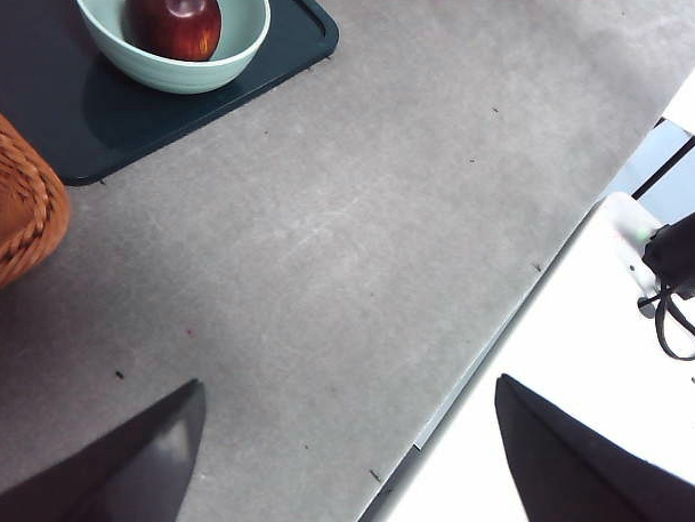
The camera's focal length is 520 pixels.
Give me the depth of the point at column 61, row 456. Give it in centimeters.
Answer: about 26.1 cm
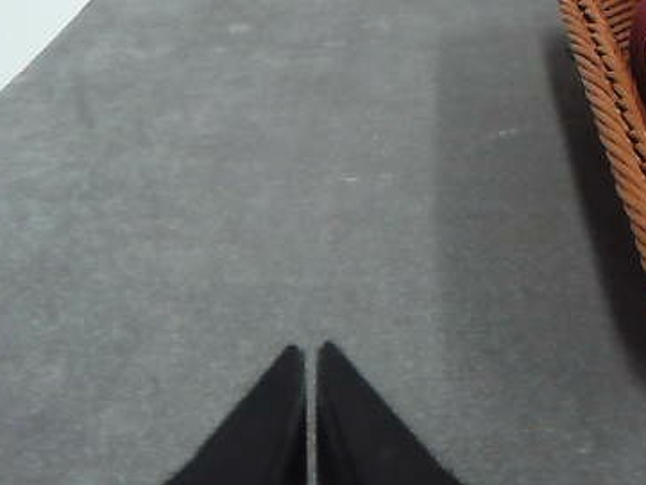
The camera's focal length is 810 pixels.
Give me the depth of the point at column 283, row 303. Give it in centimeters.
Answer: about 31.2 cm
